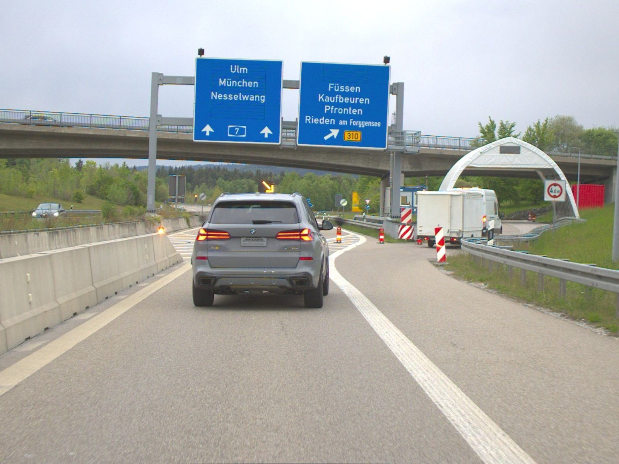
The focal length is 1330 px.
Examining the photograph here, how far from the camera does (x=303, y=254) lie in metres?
19.0

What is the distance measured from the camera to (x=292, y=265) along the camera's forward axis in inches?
745

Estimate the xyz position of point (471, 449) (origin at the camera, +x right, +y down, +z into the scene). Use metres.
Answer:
(1.04, 1.39, 8.58)

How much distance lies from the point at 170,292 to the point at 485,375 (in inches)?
494

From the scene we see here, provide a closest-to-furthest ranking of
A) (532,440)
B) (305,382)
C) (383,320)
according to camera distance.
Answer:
1. (532,440)
2. (305,382)
3. (383,320)

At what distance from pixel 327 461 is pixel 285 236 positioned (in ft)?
35.8

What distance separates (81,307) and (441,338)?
505 cm

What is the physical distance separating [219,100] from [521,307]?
2345 inches

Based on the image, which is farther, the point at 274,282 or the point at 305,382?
the point at 274,282

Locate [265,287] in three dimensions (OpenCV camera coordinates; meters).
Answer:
(-0.62, 0.79, 18.86)

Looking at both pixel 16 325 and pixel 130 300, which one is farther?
pixel 130 300

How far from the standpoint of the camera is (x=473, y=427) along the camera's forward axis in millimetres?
9393

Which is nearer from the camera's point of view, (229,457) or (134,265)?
(229,457)

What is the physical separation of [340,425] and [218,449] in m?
1.22

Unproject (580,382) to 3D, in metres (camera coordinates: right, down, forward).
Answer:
(2.43, 1.34, 11.93)

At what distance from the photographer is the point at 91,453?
322 inches

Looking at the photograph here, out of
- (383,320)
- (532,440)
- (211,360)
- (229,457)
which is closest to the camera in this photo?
(229,457)

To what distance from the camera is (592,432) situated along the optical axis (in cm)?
923

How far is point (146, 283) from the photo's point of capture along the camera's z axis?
2617 centimetres

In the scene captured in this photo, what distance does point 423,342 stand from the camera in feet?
50.7

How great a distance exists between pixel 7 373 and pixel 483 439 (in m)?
5.02

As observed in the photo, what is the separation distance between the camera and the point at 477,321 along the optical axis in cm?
1862

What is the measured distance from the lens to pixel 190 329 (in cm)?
1670
